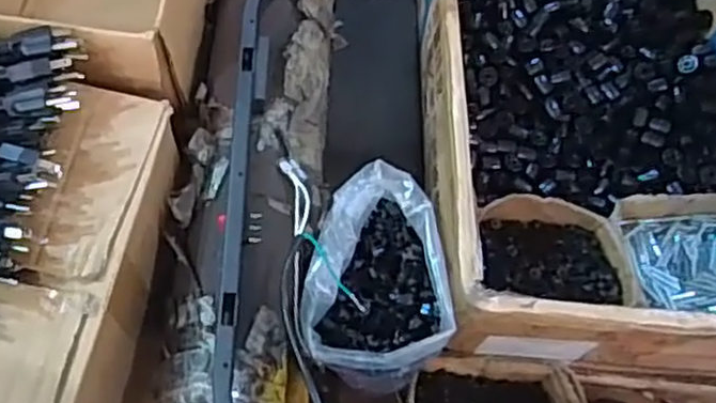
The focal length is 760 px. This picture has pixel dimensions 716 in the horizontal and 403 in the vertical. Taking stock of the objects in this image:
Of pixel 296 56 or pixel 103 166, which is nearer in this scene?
pixel 103 166

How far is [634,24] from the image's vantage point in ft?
3.179

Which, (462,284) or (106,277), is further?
(462,284)

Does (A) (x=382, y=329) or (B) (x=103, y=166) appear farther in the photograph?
(A) (x=382, y=329)

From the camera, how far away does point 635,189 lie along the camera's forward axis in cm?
85.0

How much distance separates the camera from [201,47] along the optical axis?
78.0cm

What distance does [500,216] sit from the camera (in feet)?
2.704

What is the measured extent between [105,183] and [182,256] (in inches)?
3.85

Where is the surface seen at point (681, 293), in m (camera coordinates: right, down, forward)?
(0.320, 0.089, 0.835)

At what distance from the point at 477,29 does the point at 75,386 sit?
59.1 centimetres

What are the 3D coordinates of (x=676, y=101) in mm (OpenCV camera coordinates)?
(356, -118, 918)

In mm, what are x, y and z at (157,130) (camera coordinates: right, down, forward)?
(-174, -61, 638)

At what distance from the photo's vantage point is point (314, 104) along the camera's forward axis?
0.748 meters

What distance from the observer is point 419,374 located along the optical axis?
2.691 ft

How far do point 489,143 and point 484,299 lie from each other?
0.866ft

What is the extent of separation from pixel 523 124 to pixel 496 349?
263 mm

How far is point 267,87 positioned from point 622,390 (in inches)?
19.90

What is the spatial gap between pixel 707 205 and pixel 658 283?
0.331 feet

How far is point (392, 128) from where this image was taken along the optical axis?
3.359ft

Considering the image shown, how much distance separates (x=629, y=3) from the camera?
0.986m

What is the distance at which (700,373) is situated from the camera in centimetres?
84.7
